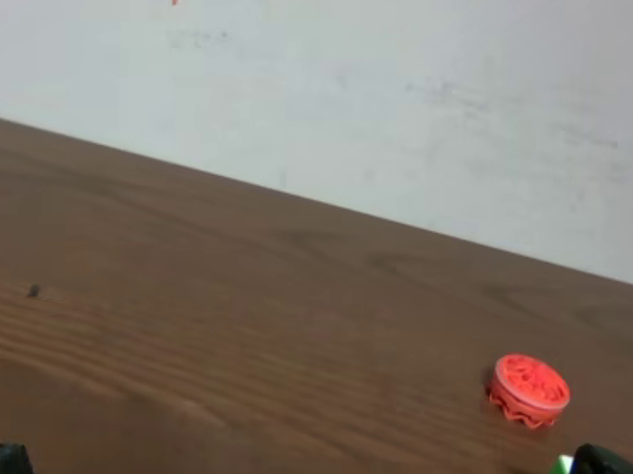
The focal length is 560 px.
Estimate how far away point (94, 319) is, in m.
0.38
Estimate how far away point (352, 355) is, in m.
0.40
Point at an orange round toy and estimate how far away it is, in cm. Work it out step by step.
Pixel: (530, 390)
Edge pixels: (493, 378), (566, 404)
Apparent size = sqrt((566 - 493)^2 + (404 - 378)^2) = 77 px
True size: about 5.0 cm
Depth = focal length * true size / apparent size = 560 * 5.0 / 77 = 36.4 cm
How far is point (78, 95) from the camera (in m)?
0.59
